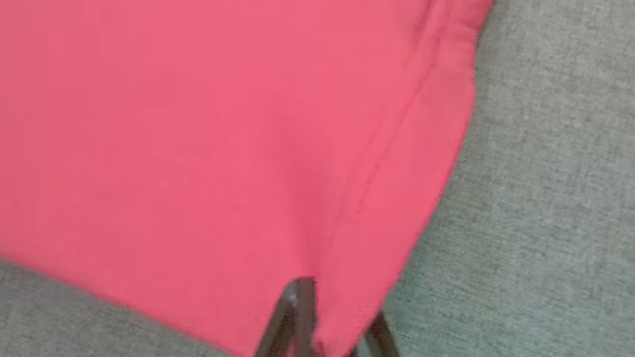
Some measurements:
* **pixel (257, 72) observed depth:** 169 millimeters
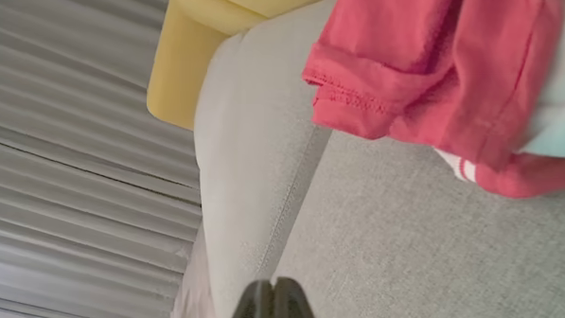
* **pixel (26, 238) observed depth:** 3595 millimeters
